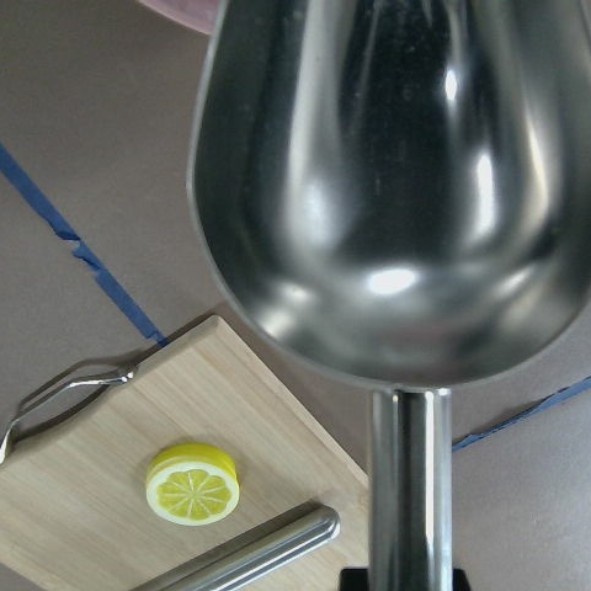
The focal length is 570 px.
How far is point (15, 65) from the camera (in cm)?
27.3
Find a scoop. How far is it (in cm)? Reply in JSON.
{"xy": [406, 187], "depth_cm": 13.6}
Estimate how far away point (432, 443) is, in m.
0.109
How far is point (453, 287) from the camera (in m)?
0.134
